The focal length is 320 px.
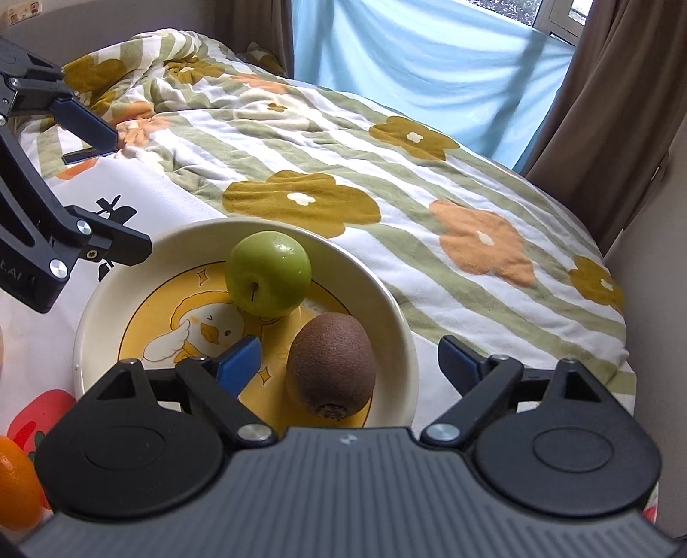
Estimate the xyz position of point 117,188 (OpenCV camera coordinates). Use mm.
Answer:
(-243, -81, 267)

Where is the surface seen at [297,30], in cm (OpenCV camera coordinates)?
(-25.3, -118.1, 128.0)

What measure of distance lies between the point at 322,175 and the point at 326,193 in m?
0.074

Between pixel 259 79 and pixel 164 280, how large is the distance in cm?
110.4

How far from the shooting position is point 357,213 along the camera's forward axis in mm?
623

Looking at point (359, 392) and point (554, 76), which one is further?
point (554, 76)

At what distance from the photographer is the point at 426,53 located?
1.139 meters

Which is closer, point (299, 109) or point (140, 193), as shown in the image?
point (140, 193)

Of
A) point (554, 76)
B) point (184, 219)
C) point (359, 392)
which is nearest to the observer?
point (359, 392)

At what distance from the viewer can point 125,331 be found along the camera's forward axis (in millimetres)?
165

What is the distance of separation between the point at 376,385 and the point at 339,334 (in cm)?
4.1

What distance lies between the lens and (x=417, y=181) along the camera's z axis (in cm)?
78.3

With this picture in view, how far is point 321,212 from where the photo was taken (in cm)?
60.1

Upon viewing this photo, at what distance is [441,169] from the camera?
34.15 inches

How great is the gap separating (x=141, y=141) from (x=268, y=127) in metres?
0.362

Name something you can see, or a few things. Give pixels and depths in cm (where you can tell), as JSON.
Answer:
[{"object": "orange", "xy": [17, 485]}, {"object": "green apple", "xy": [269, 273], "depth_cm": 18.1}, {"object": "printed cloth", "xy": [142, 189], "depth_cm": 27.4}, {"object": "cream bowl", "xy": [399, 344], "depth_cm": 18.8}]

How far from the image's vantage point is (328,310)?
0.733 ft

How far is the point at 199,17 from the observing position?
3.539ft
